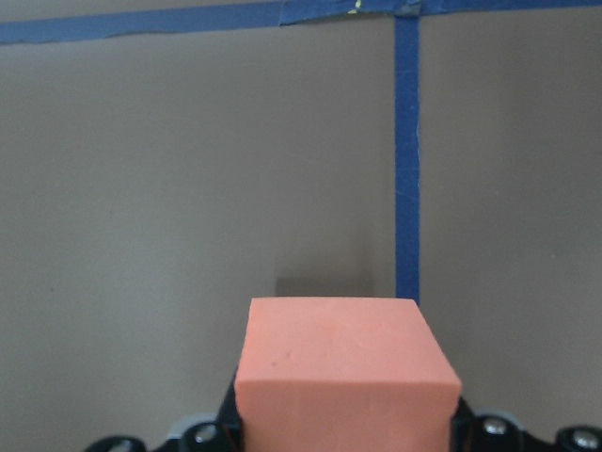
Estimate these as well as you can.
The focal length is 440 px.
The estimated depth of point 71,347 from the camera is 198 mm.
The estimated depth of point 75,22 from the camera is 183 mm.
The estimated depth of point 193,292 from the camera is 191 mm.
